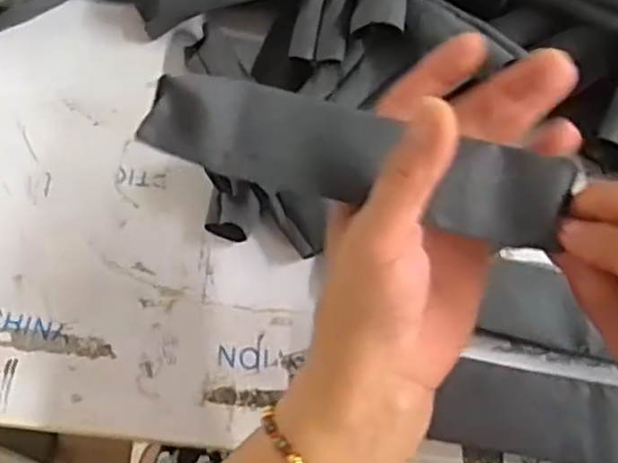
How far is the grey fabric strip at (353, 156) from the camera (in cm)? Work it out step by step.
Edge pixels: (148, 110), (566, 211)
Real span ≈ 18.4 cm
Span in pixels = √((566 − 148)² + (211 − 110)²) = 430 px
Focal length ≈ 700 px
Distance = focal length × real span / span in pixels = 700 × 18.4 / 430 = 30.0 cm
